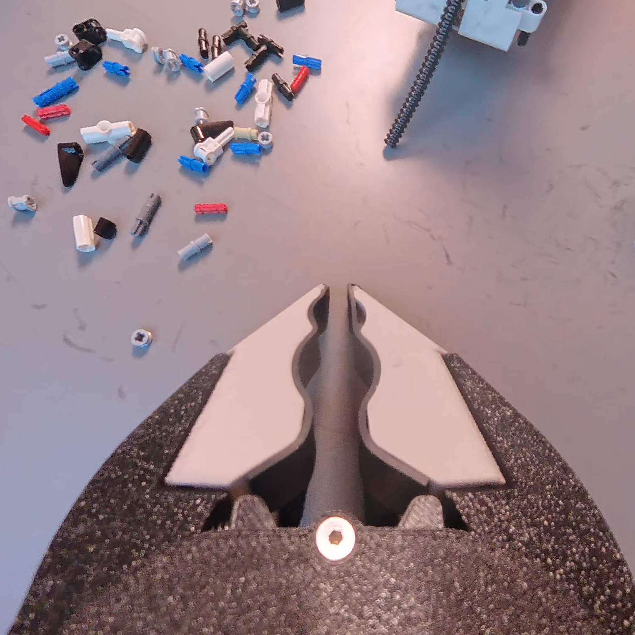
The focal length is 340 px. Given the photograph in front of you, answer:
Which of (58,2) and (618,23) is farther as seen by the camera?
(58,2)

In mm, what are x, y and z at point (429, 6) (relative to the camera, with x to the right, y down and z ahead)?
(52, -139, 151)

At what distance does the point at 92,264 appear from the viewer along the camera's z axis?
0.173m

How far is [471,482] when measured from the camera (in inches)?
2.40

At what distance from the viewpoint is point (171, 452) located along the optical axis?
7.1 cm

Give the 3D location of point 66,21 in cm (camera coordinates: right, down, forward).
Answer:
(-14.5, -17.2, 21.6)

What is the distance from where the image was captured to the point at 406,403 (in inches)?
3.10

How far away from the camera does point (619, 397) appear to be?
0.435 ft

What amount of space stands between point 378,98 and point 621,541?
9.17 inches

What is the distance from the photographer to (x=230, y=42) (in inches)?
7.92

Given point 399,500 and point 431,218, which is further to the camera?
point 431,218

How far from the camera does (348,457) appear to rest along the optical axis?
13.8 cm

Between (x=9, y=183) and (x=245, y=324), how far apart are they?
0.147 metres

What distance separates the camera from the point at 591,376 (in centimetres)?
13.6

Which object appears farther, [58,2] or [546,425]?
[58,2]

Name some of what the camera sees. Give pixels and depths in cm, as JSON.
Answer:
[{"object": "grey tabletop", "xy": [507, 316], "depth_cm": 14.7}]

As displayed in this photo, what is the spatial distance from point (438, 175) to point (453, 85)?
0.058 m

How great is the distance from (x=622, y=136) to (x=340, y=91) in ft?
0.493
